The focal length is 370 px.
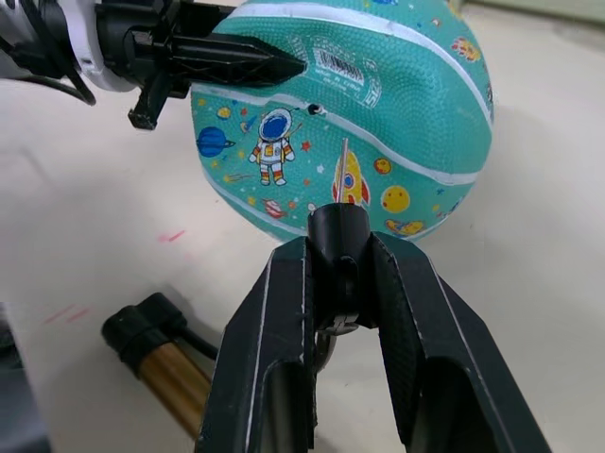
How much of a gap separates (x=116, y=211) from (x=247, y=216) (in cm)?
15.4

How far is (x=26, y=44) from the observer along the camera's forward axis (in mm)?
194

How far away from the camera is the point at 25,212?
33.1 centimetres

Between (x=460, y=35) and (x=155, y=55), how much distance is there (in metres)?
0.155

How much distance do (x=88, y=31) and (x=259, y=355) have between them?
0.653 feet

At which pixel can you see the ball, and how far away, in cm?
(379, 123), 18.3 cm

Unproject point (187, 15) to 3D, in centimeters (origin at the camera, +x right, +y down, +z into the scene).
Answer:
(-6.7, -12.3, 21.7)

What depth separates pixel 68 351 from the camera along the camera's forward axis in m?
0.258

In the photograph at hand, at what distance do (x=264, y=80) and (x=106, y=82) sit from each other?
0.088 meters

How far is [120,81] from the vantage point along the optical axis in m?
0.209

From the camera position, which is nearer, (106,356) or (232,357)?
(232,357)

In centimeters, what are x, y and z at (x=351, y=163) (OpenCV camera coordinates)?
(2.6, -3.2, 19.5)

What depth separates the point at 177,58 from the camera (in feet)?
0.649

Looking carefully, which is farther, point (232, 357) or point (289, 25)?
point (289, 25)

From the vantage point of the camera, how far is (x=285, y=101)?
203mm

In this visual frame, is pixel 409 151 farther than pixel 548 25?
No

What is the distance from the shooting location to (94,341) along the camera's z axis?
0.261 metres

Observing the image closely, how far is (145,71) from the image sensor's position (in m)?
0.201
